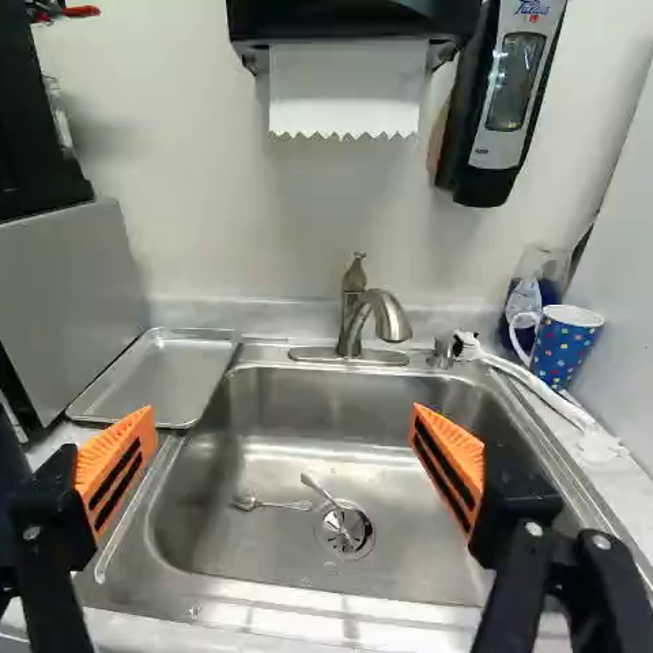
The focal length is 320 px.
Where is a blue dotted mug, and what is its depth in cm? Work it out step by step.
Location: (569, 329)
Opposite edges: (529, 368), (570, 306)
Size in pixels = √((570 - 529)² + (368 - 306)²) = 74 px
Real size ≈ 13.0 cm
Depth = focal length × real size / size in pixels = 320 × 13.0 / 74 = 56.2 cm
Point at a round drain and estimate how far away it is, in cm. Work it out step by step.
Location: (344, 531)
Opposite edges: (332, 551), (359, 509)
Size in pixels = √((359 - 332)² + (551 - 509)²) = 50 px
Real size ≈ 9.4 cm
Depth = focal length × real size / size in pixels = 320 × 9.4 / 50 = 60.2 cm
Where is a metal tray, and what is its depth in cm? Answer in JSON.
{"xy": [173, 370], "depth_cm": 67.9}
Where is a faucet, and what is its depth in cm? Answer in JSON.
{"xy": [393, 327], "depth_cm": 44.7}
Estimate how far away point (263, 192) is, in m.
0.674
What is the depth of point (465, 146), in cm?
52.5
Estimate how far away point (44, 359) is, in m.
0.491
